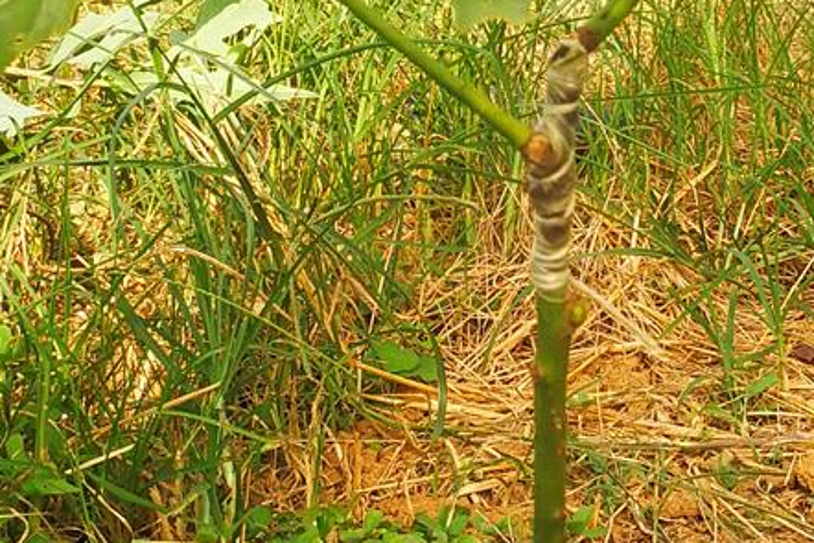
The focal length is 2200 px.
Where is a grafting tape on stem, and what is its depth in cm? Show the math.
Position in the image: (555, 164)
Opposite edges: (544, 295), (568, 39)
Size in pixels = sqrt((568 - 544)^2 + (295 - 39)^2) = 257 px
True size ≈ 7.1 cm
Distance from the camera = focal length * true size / size in pixels = 2200 * 7.1 / 257 = 60.8 cm
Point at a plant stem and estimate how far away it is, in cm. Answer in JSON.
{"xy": [551, 437], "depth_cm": 63.4}
